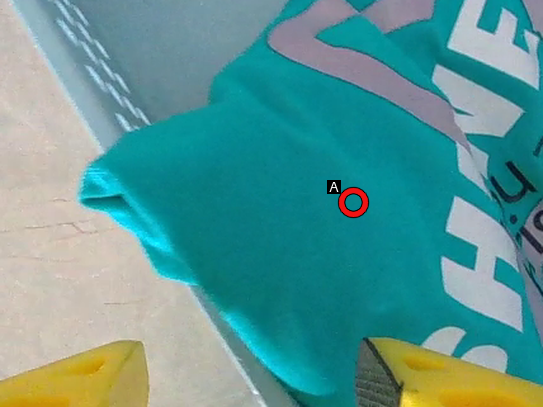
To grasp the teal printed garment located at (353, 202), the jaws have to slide right.
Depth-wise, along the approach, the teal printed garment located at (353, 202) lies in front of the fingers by 27 millimeters.
